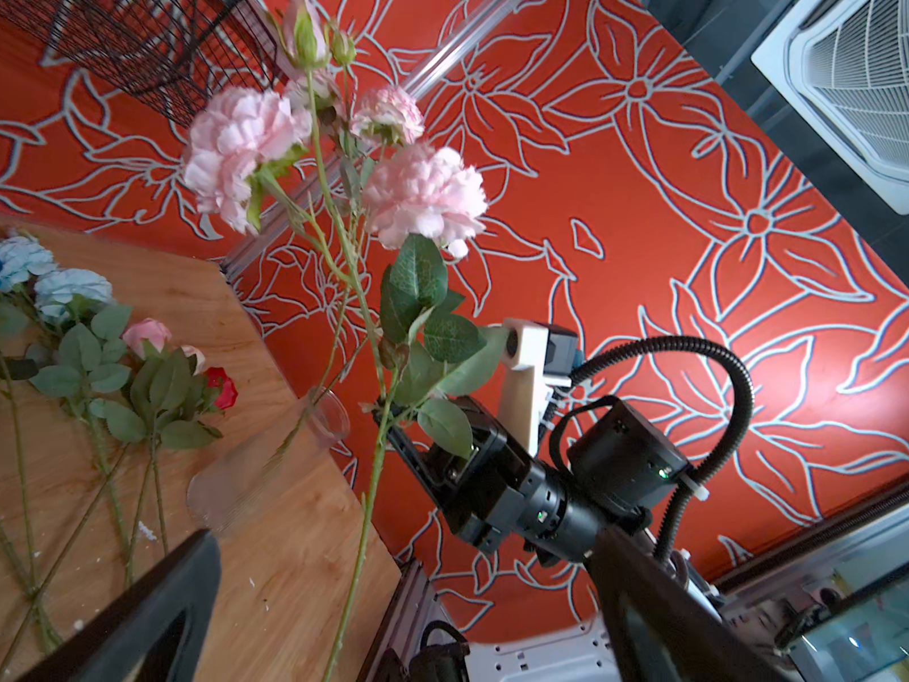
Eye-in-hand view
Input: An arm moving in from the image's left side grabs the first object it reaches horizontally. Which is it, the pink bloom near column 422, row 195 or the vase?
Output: the vase
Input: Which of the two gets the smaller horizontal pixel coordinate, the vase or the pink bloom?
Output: the vase
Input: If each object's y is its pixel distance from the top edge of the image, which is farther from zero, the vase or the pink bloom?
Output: the vase
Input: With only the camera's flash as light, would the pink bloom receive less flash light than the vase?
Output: no
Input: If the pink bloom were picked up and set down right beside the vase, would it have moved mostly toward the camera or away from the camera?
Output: away from the camera
